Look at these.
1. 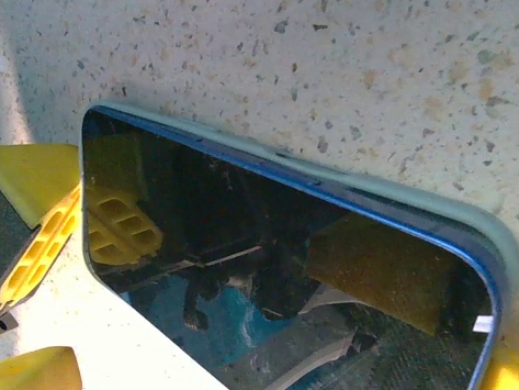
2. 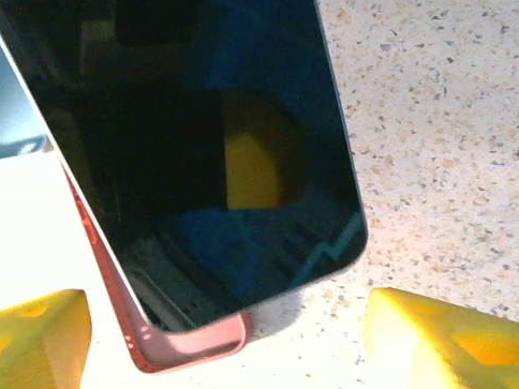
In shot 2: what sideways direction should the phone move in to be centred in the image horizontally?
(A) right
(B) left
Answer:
(A)
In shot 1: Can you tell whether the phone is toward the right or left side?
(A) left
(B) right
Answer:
(B)
